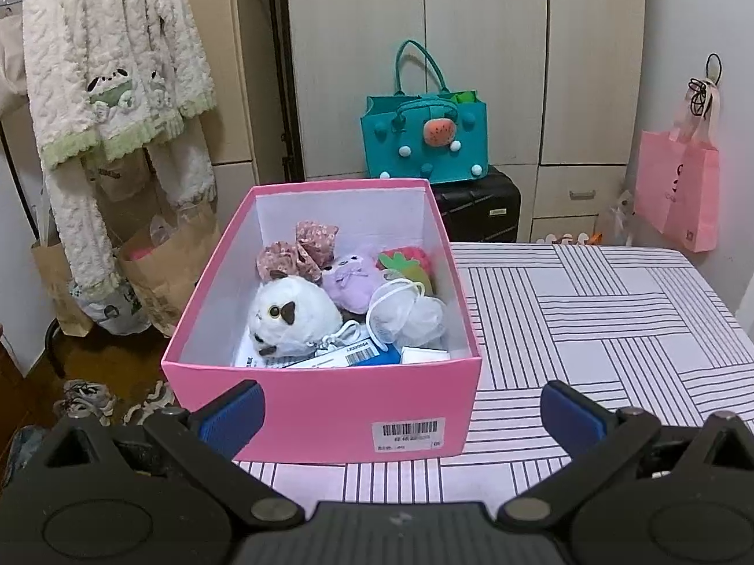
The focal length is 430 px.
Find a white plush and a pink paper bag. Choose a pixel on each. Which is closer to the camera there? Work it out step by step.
White plush: pixel (291, 316), depth: about 36.4 cm
Pink paper bag: pixel (677, 194), depth: about 93.3 cm
Depths: 36.4 < 93.3
Closer to the camera: white plush
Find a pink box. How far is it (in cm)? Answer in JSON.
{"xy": [323, 416], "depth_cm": 26.6}
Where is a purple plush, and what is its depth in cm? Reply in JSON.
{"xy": [352, 277], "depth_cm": 43.4}
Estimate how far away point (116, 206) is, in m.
1.21
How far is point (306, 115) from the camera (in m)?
1.08
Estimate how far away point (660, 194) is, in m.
1.00
